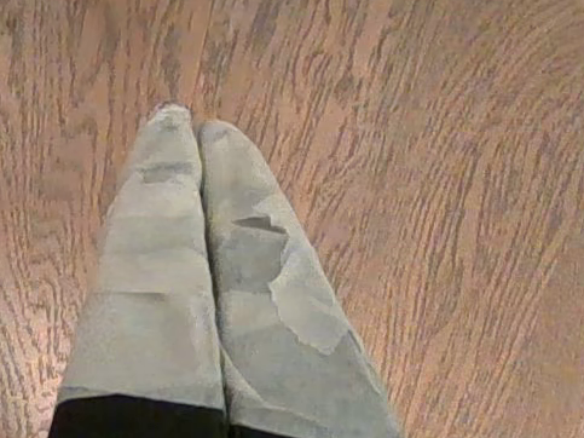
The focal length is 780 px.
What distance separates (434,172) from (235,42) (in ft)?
0.53

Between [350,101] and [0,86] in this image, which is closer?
[0,86]

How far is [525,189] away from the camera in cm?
56.9

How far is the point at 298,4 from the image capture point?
490 millimetres

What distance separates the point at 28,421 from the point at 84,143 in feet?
0.69

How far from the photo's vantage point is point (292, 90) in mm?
507

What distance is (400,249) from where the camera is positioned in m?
0.56

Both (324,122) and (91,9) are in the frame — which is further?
(324,122)

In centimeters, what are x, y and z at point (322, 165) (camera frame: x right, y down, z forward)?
(1.8, -3.5, 52.9)

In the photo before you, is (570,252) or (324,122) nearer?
(324,122)

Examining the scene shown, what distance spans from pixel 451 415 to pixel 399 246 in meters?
0.14

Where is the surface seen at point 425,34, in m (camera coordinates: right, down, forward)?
(0.081, -0.116, 0.515)

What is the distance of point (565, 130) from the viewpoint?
56.0 cm

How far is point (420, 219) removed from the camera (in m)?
0.56

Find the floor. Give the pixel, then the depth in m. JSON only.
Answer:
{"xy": [551, 108], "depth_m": 0.552}

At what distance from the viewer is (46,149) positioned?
484 millimetres

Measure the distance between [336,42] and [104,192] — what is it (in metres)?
0.17

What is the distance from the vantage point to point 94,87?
478 mm
